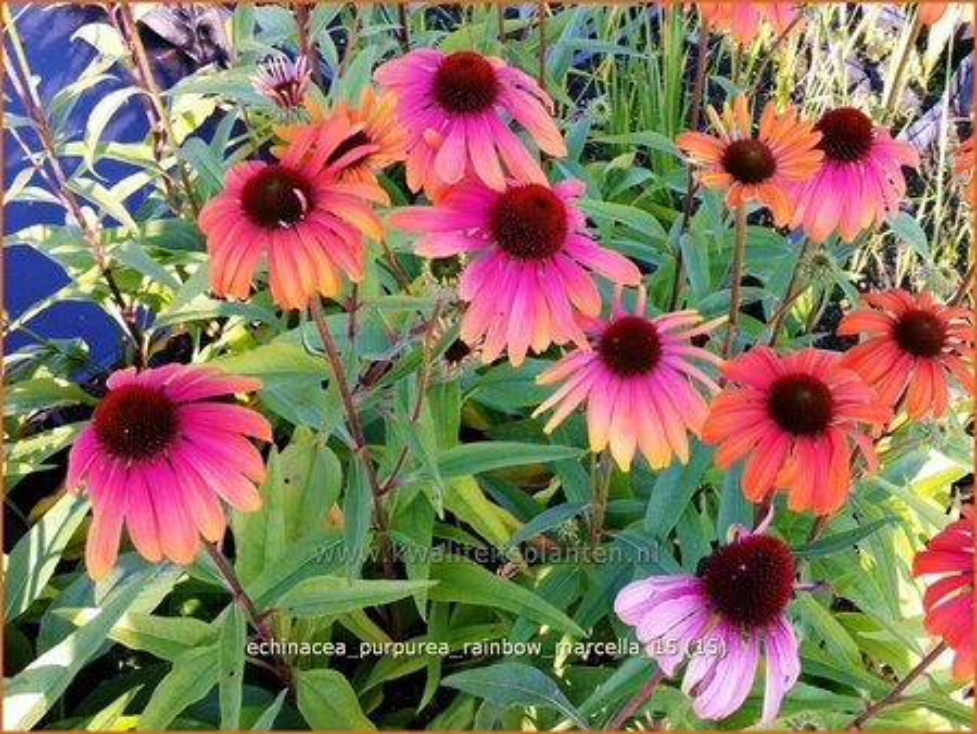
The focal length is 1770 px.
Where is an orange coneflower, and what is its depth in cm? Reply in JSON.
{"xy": [793, 424], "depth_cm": 67.4}
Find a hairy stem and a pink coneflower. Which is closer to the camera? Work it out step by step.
Hairy stem: at (689, 170), depth ≈ 93.8 cm
Pink coneflower: at (517, 261), depth ≈ 68.8 cm
Comparison: 68.8 < 93.8
Closer: pink coneflower
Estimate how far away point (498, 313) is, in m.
0.678
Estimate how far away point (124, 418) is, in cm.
63.5
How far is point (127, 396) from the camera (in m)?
0.644
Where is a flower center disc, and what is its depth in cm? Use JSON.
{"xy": [750, 580], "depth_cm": 64.5}
